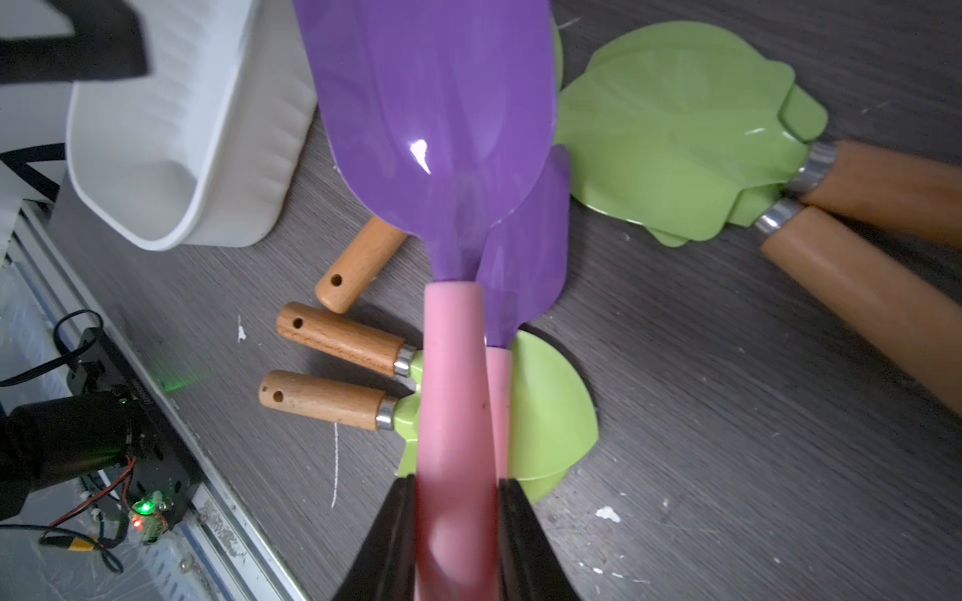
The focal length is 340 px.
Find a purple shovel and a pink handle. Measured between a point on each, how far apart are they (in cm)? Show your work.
Purple shovel: pixel (436, 73), depth ≈ 9.1 cm
Pink handle: pixel (456, 441), depth ≈ 8.4 cm
Difference across the image ≈ 9.0 cm
Depth difference = 9.1 − 8.4 = 0.7 cm
Straight-line distance = √(difference across the image² + depth difference²) = √(9.0² + 0.7²) = 9.0 cm
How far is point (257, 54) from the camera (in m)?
0.18
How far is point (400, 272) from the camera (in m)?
0.21
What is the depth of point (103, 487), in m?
0.29
